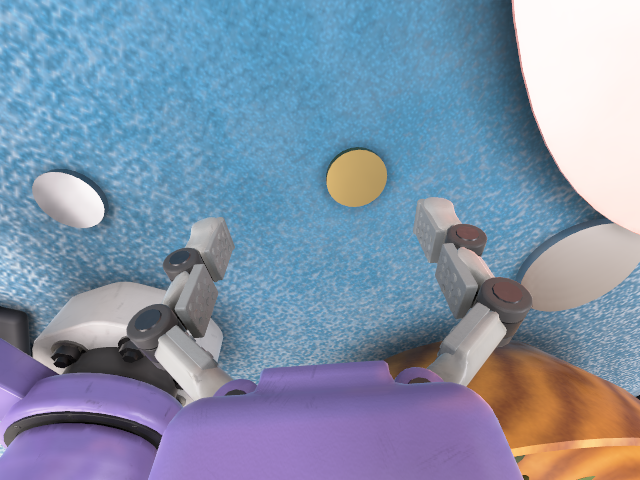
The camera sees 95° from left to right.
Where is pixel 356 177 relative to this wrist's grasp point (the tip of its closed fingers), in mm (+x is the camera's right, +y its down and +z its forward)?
(26, -37, 80)

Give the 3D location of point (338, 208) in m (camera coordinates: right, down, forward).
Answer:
(0.015, -0.025, 0.231)

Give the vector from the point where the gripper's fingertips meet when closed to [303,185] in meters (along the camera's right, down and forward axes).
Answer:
(-0.013, -0.033, 0.088)

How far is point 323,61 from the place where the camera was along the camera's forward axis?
17.3 cm

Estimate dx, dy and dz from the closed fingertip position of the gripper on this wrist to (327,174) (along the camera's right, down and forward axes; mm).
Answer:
(5, -39, 78)

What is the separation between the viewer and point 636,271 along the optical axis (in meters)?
0.296

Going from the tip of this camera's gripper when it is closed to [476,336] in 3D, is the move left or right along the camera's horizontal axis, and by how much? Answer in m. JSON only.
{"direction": "right", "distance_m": 0.039}

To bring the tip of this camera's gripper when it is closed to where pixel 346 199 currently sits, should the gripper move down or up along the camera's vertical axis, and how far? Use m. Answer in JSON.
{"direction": "up", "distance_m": 0.023}

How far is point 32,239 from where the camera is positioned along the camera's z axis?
0.229 meters

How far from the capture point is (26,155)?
0.632 feet

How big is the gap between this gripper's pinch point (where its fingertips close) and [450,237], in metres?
0.053

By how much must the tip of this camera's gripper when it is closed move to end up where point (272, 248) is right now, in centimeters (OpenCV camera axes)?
(-4.1, 1.5, 11.9)

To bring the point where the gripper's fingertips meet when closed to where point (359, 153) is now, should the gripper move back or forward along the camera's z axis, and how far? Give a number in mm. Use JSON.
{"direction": "forward", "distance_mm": 70}

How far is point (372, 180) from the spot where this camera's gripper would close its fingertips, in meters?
0.098

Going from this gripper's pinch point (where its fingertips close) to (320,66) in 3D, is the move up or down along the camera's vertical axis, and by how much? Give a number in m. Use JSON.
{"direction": "up", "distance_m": 0.096}

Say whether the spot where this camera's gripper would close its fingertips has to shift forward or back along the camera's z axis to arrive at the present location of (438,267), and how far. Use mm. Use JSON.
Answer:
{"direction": "back", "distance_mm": 23}

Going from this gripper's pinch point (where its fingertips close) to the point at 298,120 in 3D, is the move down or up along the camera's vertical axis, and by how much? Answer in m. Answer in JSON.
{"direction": "up", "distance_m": 0.070}

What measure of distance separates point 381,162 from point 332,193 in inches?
1.61

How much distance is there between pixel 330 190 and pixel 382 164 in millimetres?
41

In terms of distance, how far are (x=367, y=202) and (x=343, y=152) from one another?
0.043m
